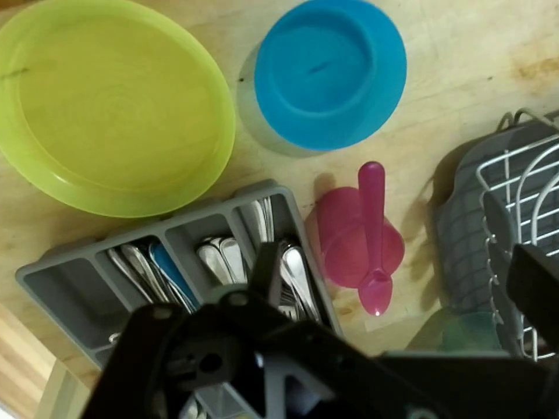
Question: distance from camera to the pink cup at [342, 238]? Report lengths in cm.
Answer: about 37.0 centimetres

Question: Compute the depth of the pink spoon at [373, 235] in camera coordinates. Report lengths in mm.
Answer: about 360 millimetres

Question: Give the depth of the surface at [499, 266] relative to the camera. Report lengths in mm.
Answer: about 368 millimetres

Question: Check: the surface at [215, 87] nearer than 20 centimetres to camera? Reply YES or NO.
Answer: NO

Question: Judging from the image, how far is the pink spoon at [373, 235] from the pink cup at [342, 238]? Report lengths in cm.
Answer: about 2.8 centimetres

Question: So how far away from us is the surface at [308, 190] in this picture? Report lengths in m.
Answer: about 0.434 metres

